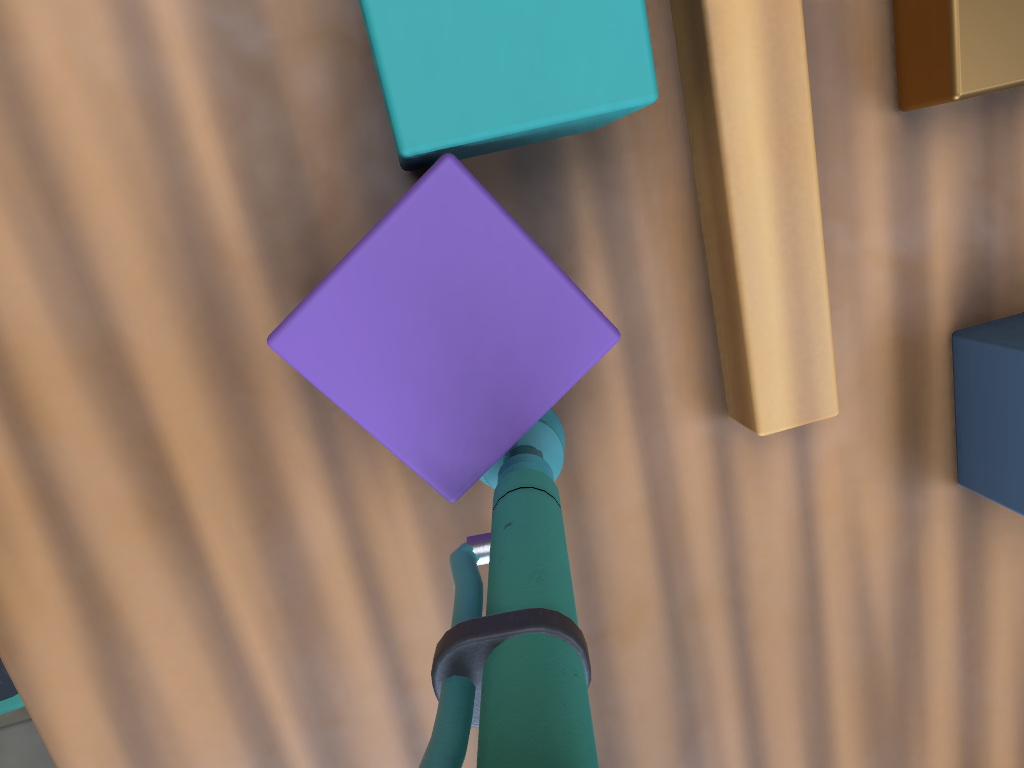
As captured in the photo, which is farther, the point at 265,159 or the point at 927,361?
the point at 927,361

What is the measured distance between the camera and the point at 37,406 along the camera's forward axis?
19.2 centimetres

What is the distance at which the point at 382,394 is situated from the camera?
0.512ft

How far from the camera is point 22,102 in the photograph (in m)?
0.174

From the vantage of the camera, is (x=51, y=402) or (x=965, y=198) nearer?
(x=51, y=402)

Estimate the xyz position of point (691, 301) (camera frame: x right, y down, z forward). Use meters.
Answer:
(0.058, -0.027, 0.215)

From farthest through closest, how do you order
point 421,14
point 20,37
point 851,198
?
point 851,198
point 20,37
point 421,14

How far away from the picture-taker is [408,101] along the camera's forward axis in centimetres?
14.2

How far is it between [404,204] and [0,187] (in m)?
0.118

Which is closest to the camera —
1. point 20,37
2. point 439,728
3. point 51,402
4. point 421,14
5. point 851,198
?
point 439,728

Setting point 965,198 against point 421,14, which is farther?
point 965,198

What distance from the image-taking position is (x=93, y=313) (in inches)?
7.43

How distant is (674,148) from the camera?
0.664 ft

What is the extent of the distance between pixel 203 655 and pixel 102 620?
33 millimetres

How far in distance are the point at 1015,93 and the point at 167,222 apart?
26.4cm

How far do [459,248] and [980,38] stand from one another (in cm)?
15.9

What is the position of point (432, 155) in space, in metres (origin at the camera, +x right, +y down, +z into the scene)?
(-0.019, -0.053, 0.155)

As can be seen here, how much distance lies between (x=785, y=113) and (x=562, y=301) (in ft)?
0.287

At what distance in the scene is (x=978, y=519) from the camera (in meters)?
0.254

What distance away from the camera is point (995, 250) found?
0.227 meters

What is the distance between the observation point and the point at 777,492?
23.7 cm

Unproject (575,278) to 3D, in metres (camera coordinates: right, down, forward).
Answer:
(0.020, -0.033, 0.207)
